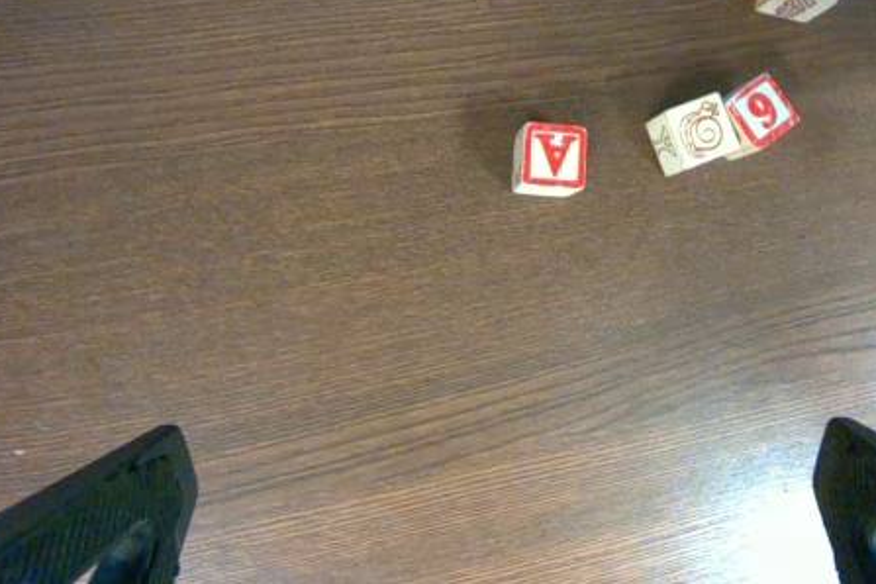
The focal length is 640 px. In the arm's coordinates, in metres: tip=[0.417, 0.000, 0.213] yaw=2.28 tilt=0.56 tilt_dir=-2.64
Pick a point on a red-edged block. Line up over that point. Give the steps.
Red-edged block: at (763, 112)
Going straight down, the gripper lands at: (448, 343)
Offset right in the picture ≈ 0.151 m
Offset up in the picture ≈ 0.115 m
Picture right, in the arm's axes = (cos(yaw), sin(yaw)) = (cos(2.28), sin(2.28)) = (-0.651, 0.759)
Picture up, in the arm's axes = (-sin(yaw), cos(yaw)) = (-0.759, -0.651)
Move = offset right · picture right + offset up · picture up = 0.151 · (-0.651, 0.759) + 0.115 · (-0.759, -0.651) = (-0.186, 0.040) m
Goal = tip + move = (0.417, 0.000) + (-0.186, 0.040) = (0.231, 0.040) m
Distance to move = √((-0.186)² + 0.040²) = 0.190 m
Already lined up (within 0.02 m)? 0.190 ≥ 0.02, so no
